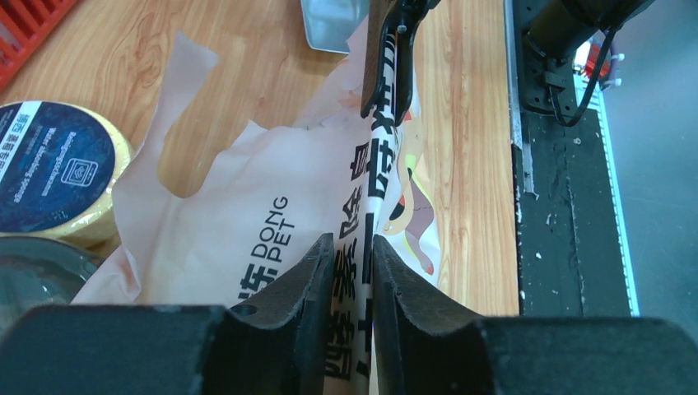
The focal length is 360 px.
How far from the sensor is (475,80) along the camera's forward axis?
15.75 inches

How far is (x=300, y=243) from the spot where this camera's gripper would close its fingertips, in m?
0.024

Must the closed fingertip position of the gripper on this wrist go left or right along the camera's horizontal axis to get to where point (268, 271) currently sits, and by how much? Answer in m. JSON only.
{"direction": "left", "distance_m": 0.035}

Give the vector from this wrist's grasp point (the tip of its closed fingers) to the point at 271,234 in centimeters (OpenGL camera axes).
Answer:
(-3.6, 0.3, -1.0)

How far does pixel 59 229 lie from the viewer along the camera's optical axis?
221 millimetres

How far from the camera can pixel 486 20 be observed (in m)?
0.438

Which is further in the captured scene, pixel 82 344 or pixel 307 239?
pixel 307 239

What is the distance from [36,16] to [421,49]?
1.132 ft

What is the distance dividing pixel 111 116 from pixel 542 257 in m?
0.404

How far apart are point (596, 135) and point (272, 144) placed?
1.295ft

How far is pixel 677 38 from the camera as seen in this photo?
514 mm

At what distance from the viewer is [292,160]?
180mm

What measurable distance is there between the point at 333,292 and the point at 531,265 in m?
0.269

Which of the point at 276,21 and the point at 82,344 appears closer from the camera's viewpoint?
the point at 82,344

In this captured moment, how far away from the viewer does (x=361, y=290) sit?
120 mm

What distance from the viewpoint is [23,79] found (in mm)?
283

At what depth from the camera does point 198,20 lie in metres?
0.340

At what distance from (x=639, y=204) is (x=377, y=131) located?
0.394 metres

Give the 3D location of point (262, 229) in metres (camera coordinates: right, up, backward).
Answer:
(-0.042, -0.013, -0.160)

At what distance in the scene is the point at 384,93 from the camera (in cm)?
15.1

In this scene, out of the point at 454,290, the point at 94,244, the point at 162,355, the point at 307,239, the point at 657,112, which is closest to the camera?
the point at 162,355

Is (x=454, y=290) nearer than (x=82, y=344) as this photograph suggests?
No

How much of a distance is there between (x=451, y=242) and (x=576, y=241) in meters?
0.137

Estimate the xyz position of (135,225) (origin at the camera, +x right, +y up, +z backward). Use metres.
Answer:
(-0.100, -0.011, -0.161)

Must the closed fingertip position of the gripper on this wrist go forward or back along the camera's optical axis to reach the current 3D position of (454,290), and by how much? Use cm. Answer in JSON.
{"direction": "forward", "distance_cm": 16.2}

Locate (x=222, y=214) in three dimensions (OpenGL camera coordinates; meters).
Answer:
(-0.061, -0.006, -0.163)

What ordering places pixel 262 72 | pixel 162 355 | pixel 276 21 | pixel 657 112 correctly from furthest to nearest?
pixel 657 112 → pixel 276 21 → pixel 262 72 → pixel 162 355
